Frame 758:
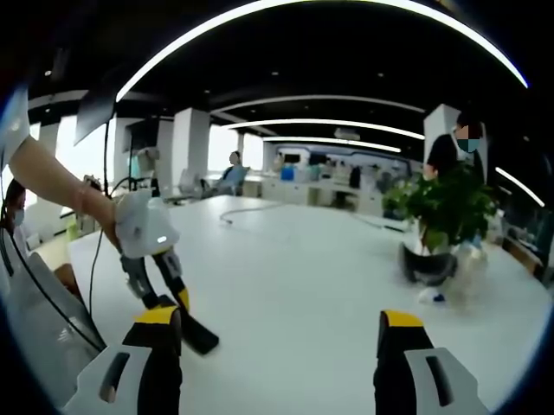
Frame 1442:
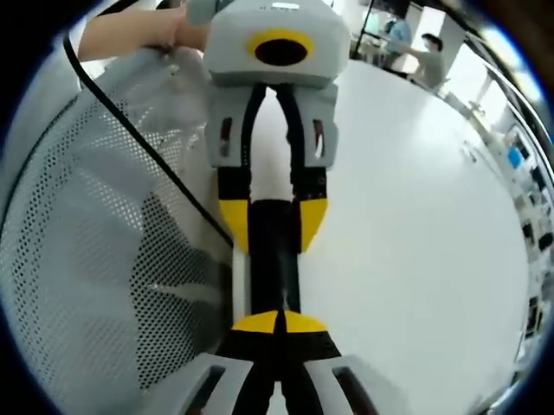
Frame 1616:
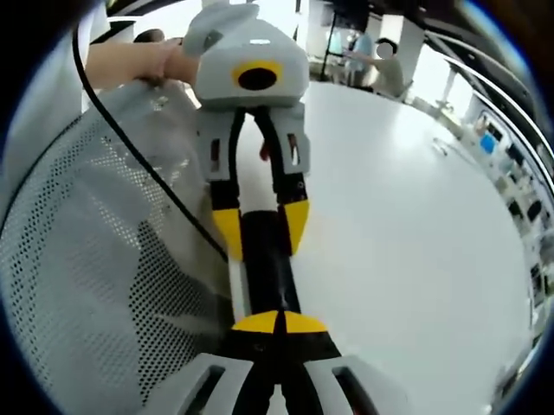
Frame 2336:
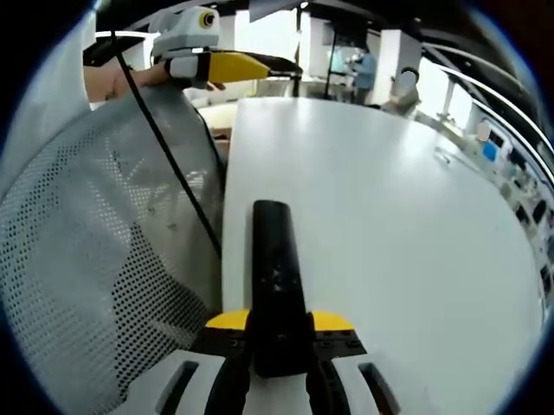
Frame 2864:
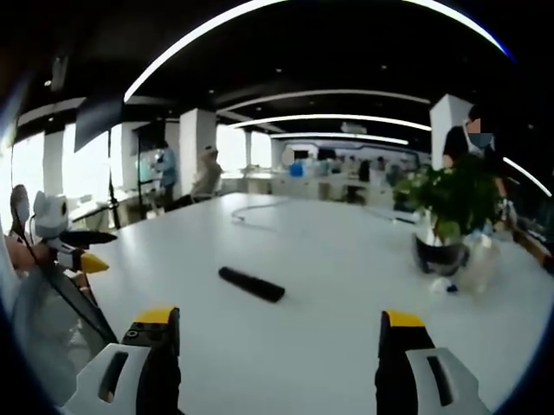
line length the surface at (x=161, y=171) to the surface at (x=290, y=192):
1.9 m.
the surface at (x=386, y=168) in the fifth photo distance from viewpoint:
2.8 m.
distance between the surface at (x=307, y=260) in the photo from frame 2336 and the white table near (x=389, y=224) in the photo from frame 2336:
0.1 m.
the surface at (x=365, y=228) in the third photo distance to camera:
0.2 m.
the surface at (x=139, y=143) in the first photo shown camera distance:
1.3 m.
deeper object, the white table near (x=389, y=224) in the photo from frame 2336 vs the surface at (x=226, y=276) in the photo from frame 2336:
The white table near (x=389, y=224) in the photo from frame 2336.
